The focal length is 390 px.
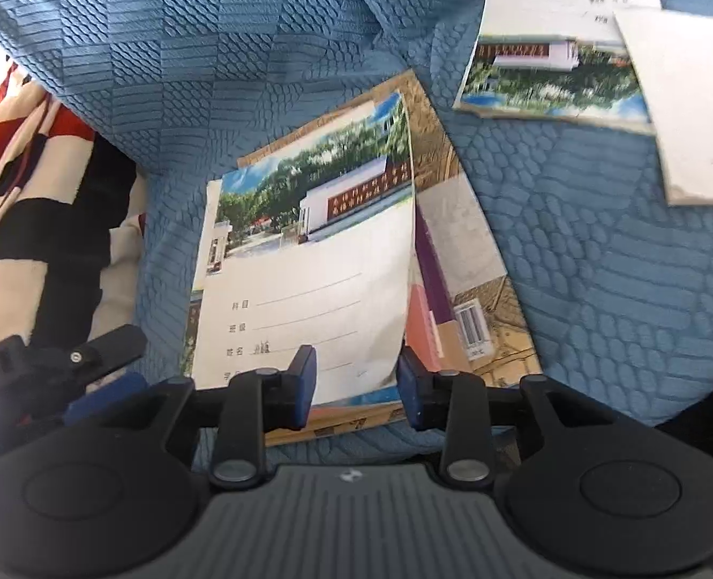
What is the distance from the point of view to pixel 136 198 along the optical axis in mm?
463

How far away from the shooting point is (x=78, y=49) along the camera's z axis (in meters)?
0.295

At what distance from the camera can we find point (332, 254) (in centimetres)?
23.3

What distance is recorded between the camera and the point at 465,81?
0.274 meters

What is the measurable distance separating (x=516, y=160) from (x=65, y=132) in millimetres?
533

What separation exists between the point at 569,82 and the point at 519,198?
0.353 feet

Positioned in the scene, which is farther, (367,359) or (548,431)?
(367,359)

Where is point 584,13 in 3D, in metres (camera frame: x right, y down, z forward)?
(0.200, -0.234, 0.236)

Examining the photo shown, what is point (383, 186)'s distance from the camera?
0.743ft

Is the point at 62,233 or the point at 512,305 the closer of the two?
the point at 512,305

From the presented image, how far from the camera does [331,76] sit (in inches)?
13.41

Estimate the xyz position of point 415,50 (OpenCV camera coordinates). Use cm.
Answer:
(5.6, -22.2, 31.8)

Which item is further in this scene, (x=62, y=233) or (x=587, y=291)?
(x=62, y=233)

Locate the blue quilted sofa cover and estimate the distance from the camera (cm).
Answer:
(250, 37), 34.6 cm

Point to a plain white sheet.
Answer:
(705, 106)

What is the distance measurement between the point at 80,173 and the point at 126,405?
0.467m

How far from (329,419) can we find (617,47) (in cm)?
34.1

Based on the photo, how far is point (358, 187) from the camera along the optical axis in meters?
0.238

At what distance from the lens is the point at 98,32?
0.288 metres
